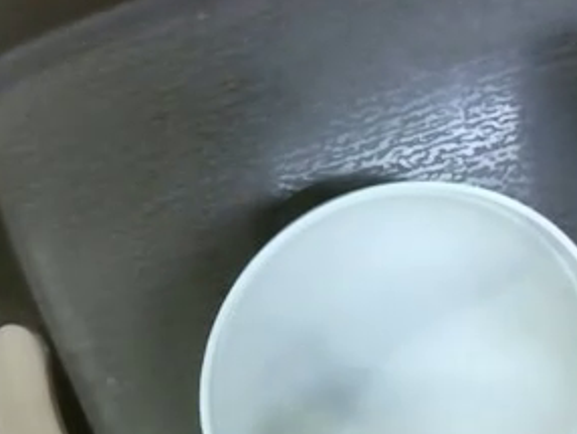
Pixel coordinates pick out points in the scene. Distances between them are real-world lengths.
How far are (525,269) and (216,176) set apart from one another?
99mm

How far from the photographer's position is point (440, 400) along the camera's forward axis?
0.223 m

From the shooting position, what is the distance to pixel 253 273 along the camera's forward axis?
0.688ft

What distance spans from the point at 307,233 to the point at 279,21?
0.217 ft

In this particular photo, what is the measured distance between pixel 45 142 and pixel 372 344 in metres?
0.118

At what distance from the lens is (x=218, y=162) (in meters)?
0.223

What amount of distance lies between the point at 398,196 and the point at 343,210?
17 mm

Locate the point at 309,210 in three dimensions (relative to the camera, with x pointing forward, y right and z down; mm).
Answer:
(211, 6, -2)

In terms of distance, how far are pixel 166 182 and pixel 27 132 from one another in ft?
0.151

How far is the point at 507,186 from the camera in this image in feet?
0.763

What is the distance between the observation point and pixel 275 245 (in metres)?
0.210

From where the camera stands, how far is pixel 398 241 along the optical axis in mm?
217

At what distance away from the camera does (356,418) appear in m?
0.221

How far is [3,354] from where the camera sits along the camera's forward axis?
8.73 inches

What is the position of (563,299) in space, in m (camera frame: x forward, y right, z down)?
(0.215, 0.085, 0.025)

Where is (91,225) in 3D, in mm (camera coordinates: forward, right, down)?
(220, -61, 2)

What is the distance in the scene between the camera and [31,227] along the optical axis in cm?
21.8

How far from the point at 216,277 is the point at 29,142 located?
7.2cm
